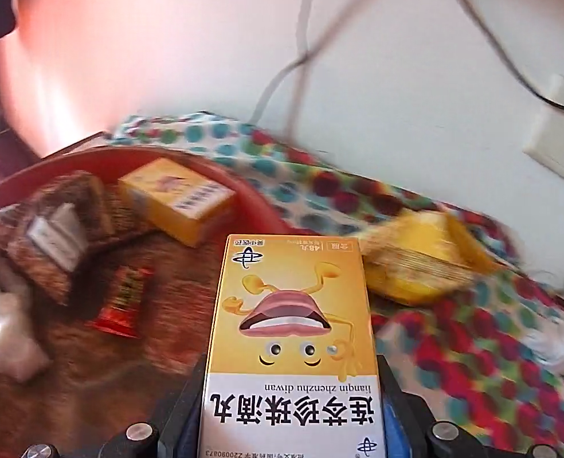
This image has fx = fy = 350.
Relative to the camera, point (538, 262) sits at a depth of 29 cm.
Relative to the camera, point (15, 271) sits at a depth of 20 cm.
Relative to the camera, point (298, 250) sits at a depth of 13 cm.
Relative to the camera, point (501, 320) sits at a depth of 26 cm.
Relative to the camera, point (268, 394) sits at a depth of 9 cm.
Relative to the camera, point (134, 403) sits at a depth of 17 cm.
